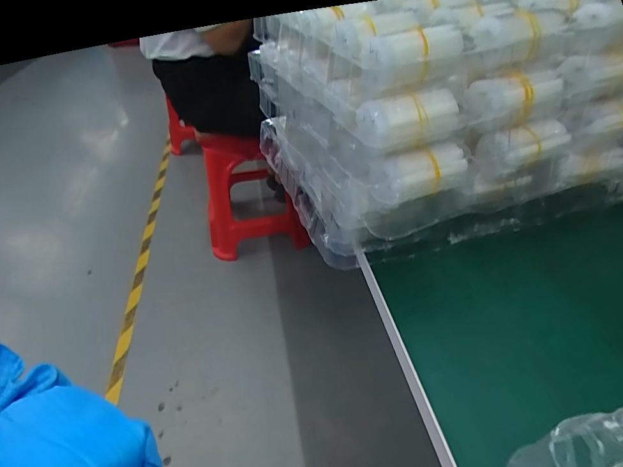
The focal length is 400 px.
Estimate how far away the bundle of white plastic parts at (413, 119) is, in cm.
27.6
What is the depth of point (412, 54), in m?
0.257
